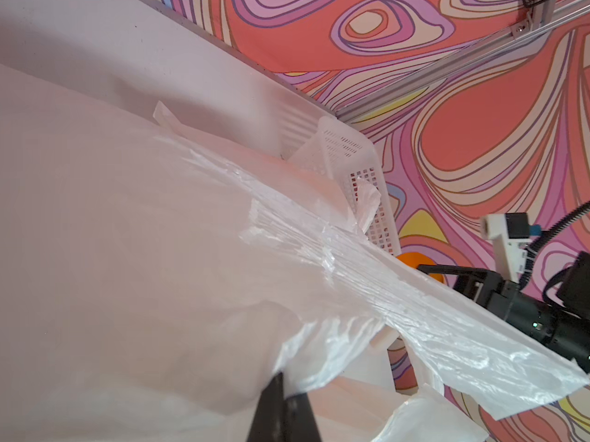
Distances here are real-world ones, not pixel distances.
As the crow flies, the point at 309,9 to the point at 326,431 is 55.5 cm.
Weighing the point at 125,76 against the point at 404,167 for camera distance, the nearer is the point at 125,76.
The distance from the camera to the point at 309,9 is 51.4 cm.
